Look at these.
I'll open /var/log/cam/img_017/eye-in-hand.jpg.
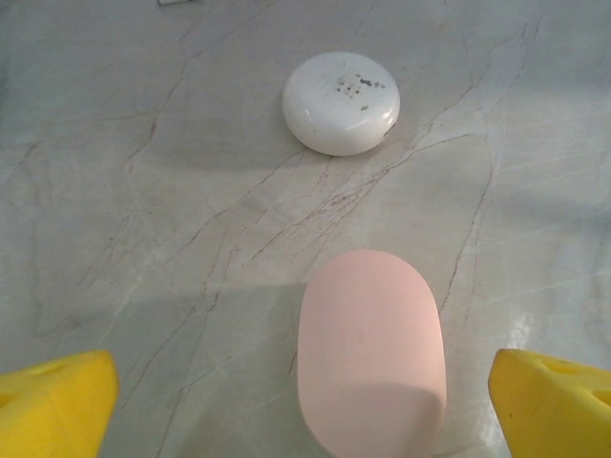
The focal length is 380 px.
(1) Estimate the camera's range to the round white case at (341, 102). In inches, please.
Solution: Around 5.9 inches
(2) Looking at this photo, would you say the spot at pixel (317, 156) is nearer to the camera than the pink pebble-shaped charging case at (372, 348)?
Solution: No
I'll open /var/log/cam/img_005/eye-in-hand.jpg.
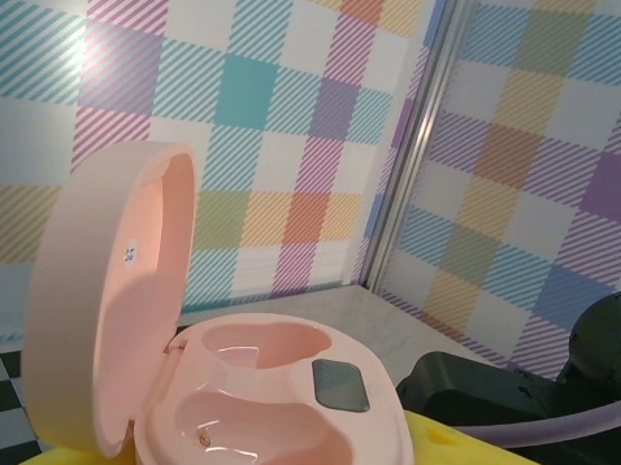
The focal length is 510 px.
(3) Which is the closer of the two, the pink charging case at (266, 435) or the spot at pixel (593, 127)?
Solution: The pink charging case at (266, 435)
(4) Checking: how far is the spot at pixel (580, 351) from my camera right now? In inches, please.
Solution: Around 9.9 inches
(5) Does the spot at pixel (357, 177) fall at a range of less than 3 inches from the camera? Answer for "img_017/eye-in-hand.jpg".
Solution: No
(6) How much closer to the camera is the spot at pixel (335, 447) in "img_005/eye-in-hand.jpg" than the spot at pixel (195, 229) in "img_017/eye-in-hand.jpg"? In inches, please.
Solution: 3.1 inches
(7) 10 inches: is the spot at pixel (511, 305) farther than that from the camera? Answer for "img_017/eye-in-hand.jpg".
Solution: No
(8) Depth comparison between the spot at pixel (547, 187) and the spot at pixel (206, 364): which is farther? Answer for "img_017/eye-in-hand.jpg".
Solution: The spot at pixel (547, 187)
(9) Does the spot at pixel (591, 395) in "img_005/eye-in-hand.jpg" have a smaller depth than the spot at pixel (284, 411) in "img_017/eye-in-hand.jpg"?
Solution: No
